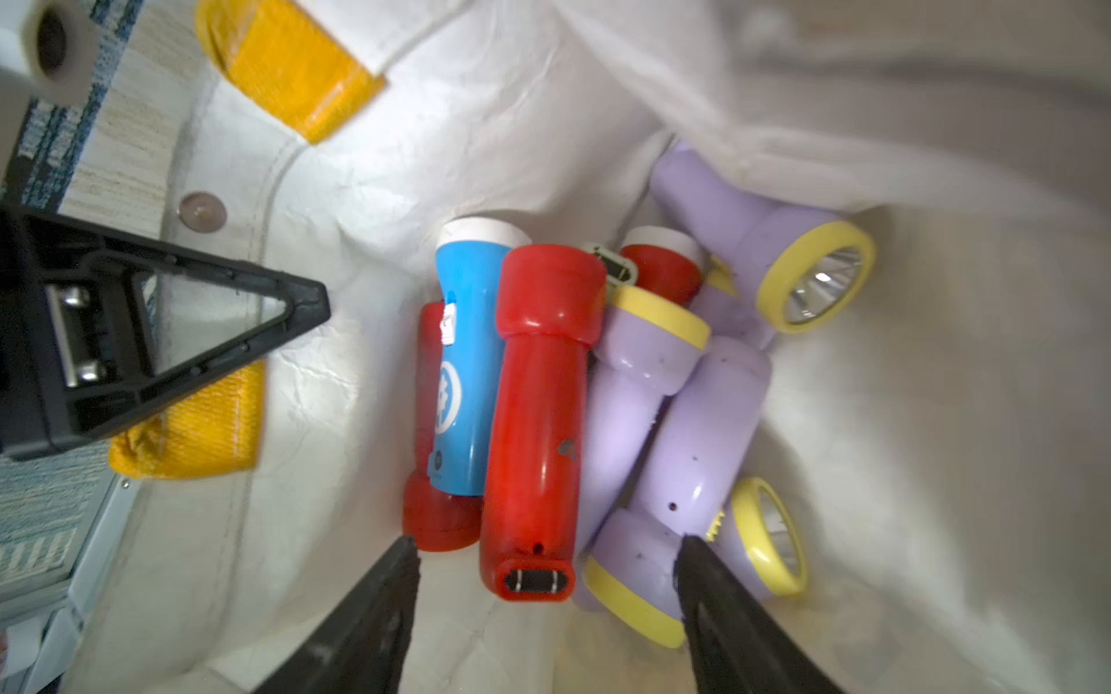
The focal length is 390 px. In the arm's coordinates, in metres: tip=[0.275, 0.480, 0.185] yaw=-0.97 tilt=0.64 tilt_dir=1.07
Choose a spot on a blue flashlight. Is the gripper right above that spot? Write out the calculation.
Blue flashlight: pixel (465, 373)
Spot straight below the gripper: (606, 492)
Error right in the image: about -0.058 m
Error up in the image: about 0.046 m
Image right, in the arm's axes = (cos(yaw), sin(yaw)) = (cos(-0.97), sin(-0.97)) = (0.565, -0.825)
Image up, in the arm's axes = (-sin(yaw), cos(yaw)) = (0.825, 0.565)
Move = error right * image right + error up * image up = -0.058 * (0.565, -0.825) + 0.046 * (0.825, 0.565) = (0.005, 0.074) m
New position = tip + move = (0.275, 0.480) + (0.005, 0.074) = (0.280, 0.554) m
Distance to move = sqrt(0.005^2 + 0.074^2) = 0.074 m
Lined up (within 0.02 m)? 0.074 >= 0.02, so no
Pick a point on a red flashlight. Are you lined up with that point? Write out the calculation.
Red flashlight: pixel (534, 421)
Spot straight below the gripper: (606, 492)
Error right in the image: about -0.019 m
Error up in the image: about 0.029 m
Image right, in the arm's axes = (cos(yaw), sin(yaw)) = (cos(-0.97), sin(-0.97)) = (0.565, -0.825)
Image up, in the arm's axes = (-sin(yaw), cos(yaw)) = (0.825, 0.565)
Move = error right * image right + error up * image up = -0.019 * (0.565, -0.825) + 0.029 * (0.825, 0.565) = (0.013, 0.032) m
New position = tip + move = (0.275, 0.480) + (0.013, 0.032) = (0.288, 0.512) m
Distance to move = sqrt(0.013^2 + 0.032^2) = 0.035 m
Lined up (within 0.02 m)? 0.035 >= 0.02, so no
